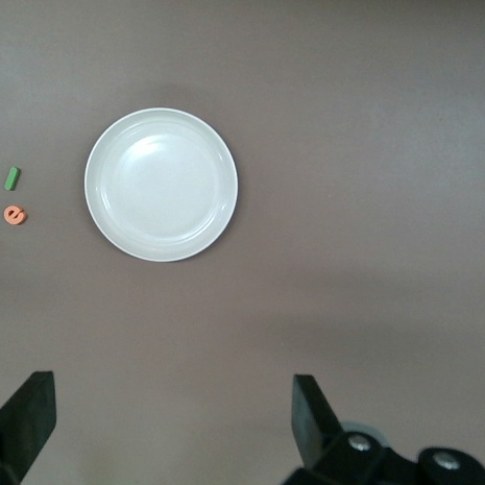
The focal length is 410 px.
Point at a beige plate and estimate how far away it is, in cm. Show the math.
Location: (161, 184)
Edge pixels: (83, 185), (238, 185)
Apparent span = 238 - 83 = 155 px
True span: about 20.1 cm
Distance = focal length * true span / apparent span = 410 * 20.1 / 155 = 53.2 cm
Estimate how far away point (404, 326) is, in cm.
57.8
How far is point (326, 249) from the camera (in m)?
0.561
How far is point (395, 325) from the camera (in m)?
0.578
